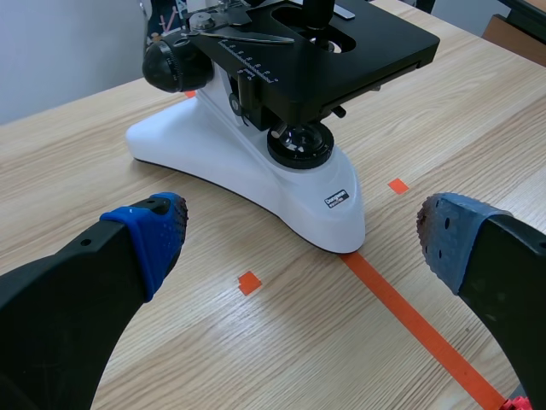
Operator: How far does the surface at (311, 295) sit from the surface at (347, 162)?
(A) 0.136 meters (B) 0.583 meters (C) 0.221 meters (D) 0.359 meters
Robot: (A) 0.136 meters
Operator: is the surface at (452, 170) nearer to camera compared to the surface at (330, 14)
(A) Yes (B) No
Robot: (B) No
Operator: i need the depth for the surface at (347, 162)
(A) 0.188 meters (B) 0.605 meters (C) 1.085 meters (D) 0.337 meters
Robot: (D) 0.337 meters
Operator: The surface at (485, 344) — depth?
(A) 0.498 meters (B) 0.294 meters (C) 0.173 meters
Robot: (B) 0.294 meters
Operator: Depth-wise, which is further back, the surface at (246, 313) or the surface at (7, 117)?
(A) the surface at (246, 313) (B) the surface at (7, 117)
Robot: (B) the surface at (7, 117)
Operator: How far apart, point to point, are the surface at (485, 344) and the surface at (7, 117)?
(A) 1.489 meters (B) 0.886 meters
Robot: (A) 1.489 meters
